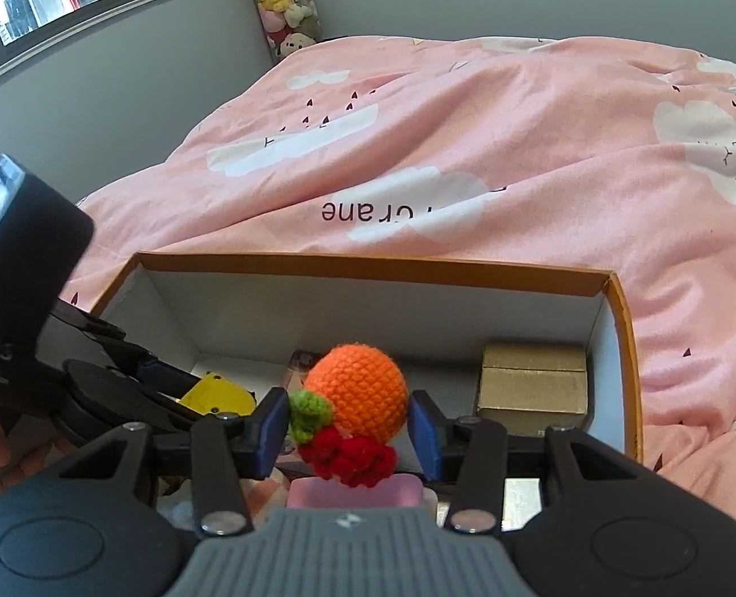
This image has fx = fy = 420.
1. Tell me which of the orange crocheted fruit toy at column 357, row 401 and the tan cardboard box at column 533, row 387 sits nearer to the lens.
orange crocheted fruit toy
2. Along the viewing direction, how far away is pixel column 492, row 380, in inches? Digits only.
8.4
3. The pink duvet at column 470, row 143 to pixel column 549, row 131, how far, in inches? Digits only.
2.9
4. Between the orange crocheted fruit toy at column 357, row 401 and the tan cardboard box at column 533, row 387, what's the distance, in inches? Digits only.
4.7
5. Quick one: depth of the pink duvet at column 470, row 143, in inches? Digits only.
14.1
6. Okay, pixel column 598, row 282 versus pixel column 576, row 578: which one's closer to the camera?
pixel column 576, row 578
